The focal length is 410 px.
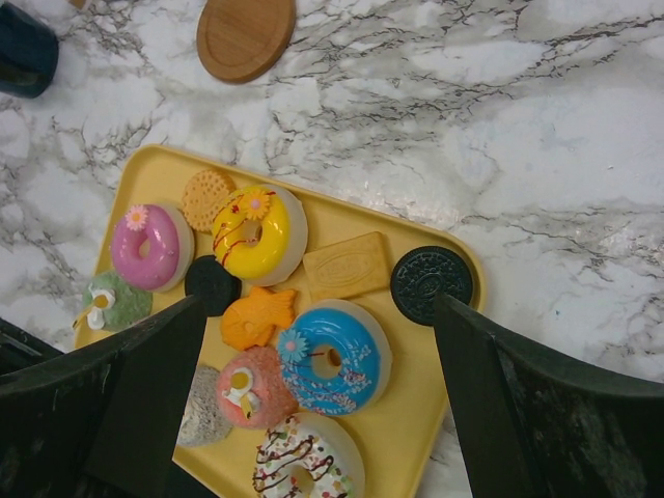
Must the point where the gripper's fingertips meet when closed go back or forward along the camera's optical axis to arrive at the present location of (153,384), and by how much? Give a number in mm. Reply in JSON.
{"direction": "back", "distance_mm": 43}

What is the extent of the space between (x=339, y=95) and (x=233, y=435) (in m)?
0.252

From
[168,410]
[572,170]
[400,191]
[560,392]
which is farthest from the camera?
[400,191]

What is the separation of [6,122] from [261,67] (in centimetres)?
35.0

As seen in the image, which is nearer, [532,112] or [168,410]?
[168,410]

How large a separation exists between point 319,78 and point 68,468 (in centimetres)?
27.1

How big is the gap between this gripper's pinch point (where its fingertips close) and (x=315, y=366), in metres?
0.105

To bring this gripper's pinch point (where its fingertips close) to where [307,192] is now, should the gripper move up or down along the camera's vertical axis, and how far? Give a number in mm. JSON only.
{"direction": "up", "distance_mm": 59}

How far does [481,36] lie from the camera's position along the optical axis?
0.242m

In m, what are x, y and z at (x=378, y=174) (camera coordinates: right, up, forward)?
(0.028, 0.049, 0.264)

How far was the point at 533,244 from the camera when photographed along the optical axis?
0.222 m

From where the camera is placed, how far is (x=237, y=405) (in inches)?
10.15

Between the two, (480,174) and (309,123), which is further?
(309,123)

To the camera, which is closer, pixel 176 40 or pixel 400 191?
pixel 400 191

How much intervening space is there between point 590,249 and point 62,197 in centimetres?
45.1

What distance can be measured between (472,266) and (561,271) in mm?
46

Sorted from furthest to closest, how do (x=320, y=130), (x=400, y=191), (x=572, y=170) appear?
(x=320, y=130), (x=400, y=191), (x=572, y=170)

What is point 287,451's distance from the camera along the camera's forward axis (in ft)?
0.779

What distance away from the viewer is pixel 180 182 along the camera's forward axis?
1.086 feet

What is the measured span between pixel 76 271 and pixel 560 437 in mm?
428

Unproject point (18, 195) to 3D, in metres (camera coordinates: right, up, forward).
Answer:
(-0.342, 0.060, 0.435)

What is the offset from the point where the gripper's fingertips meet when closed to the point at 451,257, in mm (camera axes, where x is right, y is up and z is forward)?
(71, 16, 77)

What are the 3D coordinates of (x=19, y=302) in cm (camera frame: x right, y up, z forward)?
(-33.0, -5.4, 42.1)

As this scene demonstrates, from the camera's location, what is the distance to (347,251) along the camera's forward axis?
257 millimetres

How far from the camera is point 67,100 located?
1.344 ft

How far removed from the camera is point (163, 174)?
340 millimetres

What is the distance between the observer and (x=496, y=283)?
229mm
